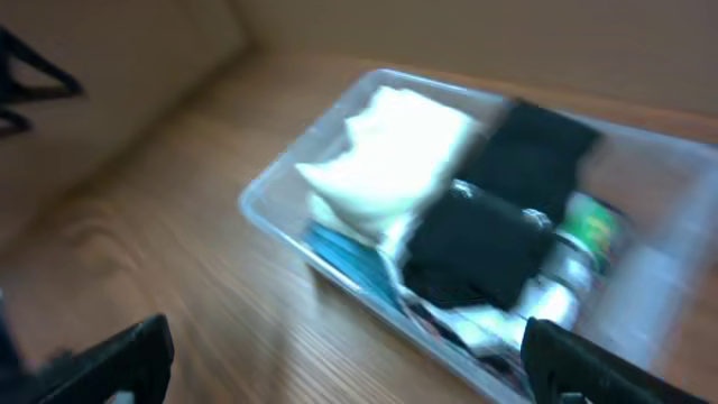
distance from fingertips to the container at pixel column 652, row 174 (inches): 14.7
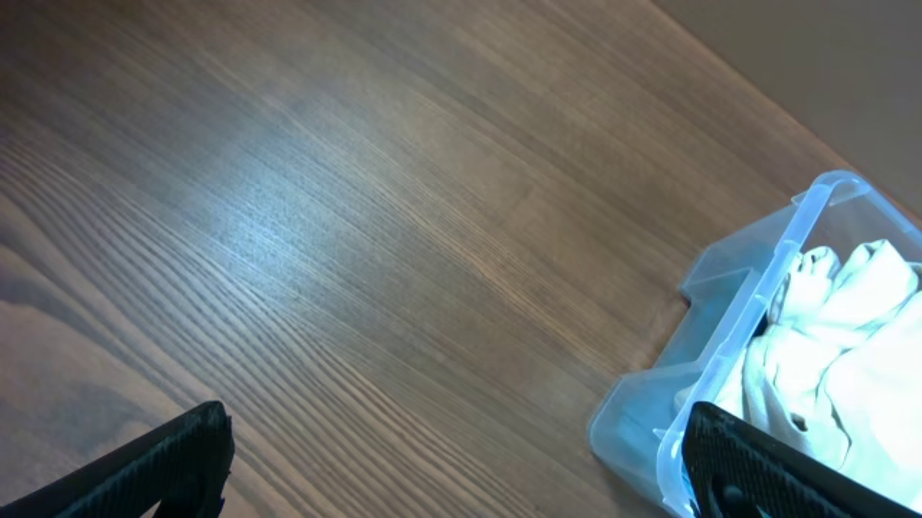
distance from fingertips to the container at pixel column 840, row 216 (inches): 15.4
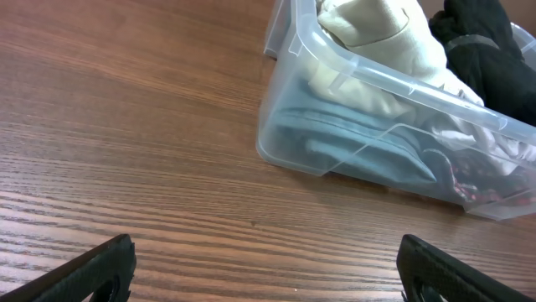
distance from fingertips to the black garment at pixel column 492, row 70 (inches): 11.3
